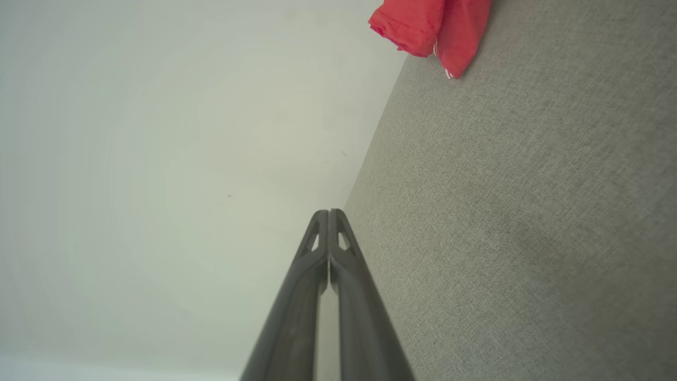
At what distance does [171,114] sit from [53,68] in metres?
0.227

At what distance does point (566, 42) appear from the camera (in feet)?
0.503

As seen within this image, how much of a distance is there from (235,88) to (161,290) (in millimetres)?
704

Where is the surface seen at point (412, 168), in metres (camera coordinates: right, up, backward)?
(0.083, 0.023, -0.291)

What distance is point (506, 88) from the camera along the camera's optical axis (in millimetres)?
190

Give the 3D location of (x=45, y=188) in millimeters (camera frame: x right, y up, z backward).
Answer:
(-721, 3, -605)

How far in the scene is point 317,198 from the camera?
68.2cm

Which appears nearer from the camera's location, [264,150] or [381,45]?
[381,45]

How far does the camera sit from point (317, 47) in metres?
0.506

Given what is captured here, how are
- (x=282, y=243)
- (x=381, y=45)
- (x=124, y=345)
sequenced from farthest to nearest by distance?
(x=124, y=345) → (x=282, y=243) → (x=381, y=45)

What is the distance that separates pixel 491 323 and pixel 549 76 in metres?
0.160

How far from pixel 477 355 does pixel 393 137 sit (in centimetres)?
27.3

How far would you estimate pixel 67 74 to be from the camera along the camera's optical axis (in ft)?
1.593

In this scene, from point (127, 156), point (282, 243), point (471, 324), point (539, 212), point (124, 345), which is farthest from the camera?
point (124, 345)

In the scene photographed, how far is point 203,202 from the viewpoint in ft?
2.184

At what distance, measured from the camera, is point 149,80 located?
0.511 m

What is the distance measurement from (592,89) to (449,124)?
0.115m

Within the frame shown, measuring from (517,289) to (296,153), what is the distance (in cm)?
52.6

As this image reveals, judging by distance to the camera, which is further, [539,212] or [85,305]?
[85,305]

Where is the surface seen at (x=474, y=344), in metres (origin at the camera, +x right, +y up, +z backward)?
(0.090, -0.102, -0.168)

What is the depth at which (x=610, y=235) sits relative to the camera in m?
0.116

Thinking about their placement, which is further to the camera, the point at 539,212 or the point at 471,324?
the point at 471,324

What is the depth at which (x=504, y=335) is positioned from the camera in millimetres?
152
